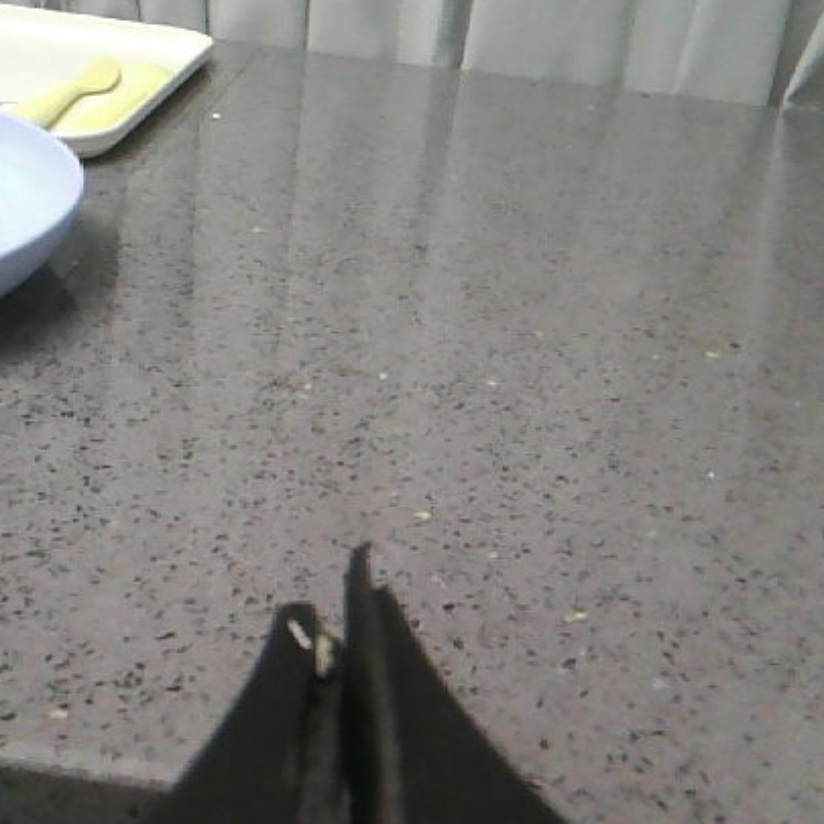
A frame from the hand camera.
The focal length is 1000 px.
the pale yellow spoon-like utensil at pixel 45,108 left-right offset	left: 0.143 meters
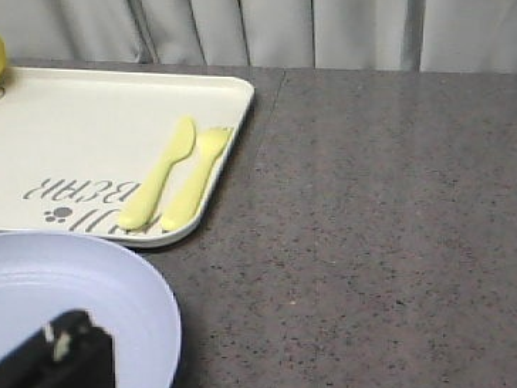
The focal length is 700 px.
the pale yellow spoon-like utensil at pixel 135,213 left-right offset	left: 0.140 meters
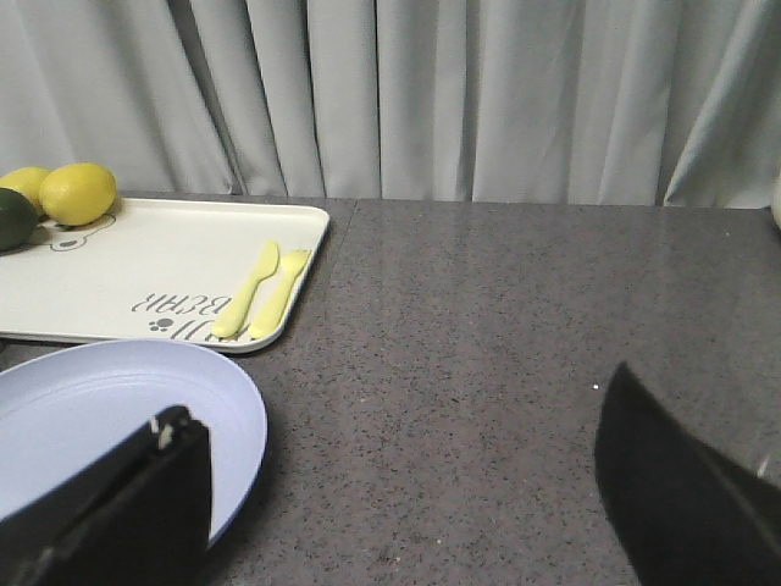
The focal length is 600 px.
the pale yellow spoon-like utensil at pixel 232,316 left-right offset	left: 0.139 meters
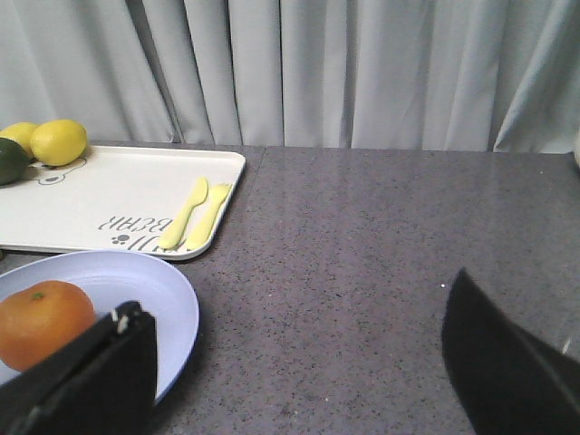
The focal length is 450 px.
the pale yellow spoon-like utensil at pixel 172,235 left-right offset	left: 0.138 meters
